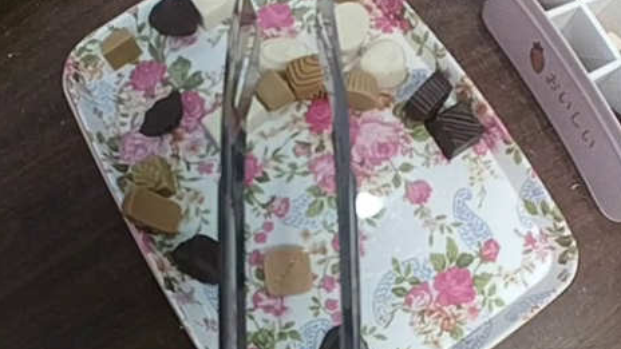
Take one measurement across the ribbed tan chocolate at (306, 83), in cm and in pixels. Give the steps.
True span ≈ 2.4 cm
Edges: (300, 57), (310, 98)
Apparent span = √((310 − 300)² + (98 − 57)²) = 42 px
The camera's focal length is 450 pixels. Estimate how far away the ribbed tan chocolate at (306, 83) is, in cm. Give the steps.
Depth = focal length × true span / apparent span = 450 × 2.4 / 42 = 25.7 cm
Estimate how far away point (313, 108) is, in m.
0.261
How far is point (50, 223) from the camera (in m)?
0.268
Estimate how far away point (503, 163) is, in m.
0.247
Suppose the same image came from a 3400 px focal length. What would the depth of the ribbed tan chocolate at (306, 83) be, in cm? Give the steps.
Depth = focal length × true span / apparent span = 3400 × 2.4 / 42 = 194.3 cm
